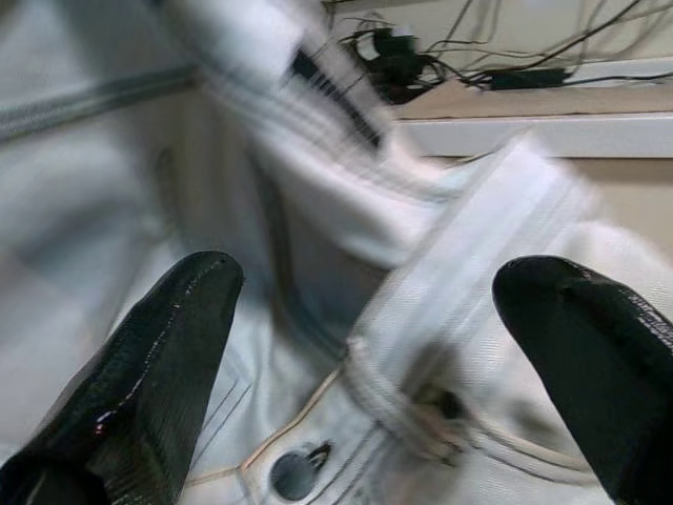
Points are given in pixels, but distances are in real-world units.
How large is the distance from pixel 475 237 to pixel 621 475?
6.9 cm

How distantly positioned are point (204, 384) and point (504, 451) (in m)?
0.076

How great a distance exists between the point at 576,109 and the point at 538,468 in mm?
430

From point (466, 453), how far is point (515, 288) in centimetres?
4.6

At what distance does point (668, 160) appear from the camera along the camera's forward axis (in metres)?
0.384

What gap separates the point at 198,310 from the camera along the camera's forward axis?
0.258ft

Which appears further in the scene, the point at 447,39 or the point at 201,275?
the point at 447,39

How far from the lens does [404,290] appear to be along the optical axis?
4.64 inches

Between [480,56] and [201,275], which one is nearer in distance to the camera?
[201,275]

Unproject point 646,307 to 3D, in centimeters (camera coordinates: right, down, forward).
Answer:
(5.1, 1.0, 7.0)

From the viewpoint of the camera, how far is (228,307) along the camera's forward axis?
0.098 m

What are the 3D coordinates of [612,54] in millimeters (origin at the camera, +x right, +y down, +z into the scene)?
(486, -341, 743)

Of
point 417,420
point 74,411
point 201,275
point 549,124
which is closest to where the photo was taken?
point 74,411

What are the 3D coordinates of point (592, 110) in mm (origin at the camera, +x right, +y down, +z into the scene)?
(253, -136, 417)

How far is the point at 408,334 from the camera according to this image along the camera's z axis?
0.114 m

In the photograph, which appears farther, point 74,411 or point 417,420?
point 417,420

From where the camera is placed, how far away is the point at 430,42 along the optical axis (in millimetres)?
852

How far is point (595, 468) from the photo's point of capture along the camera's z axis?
76 millimetres

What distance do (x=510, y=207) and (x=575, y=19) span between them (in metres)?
0.820

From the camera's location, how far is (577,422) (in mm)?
80

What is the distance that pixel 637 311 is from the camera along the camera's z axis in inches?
2.70

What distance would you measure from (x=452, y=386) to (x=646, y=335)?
0.055m

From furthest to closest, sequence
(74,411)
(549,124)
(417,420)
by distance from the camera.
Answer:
(549,124) → (417,420) → (74,411)
